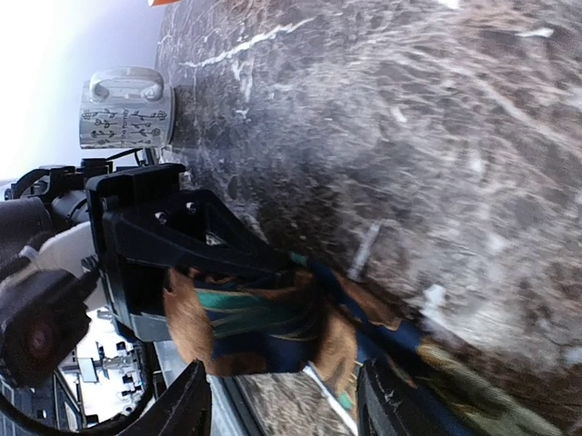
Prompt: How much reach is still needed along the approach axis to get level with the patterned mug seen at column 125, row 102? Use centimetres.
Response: 27.9 centimetres

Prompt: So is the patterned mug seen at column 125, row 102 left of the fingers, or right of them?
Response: left

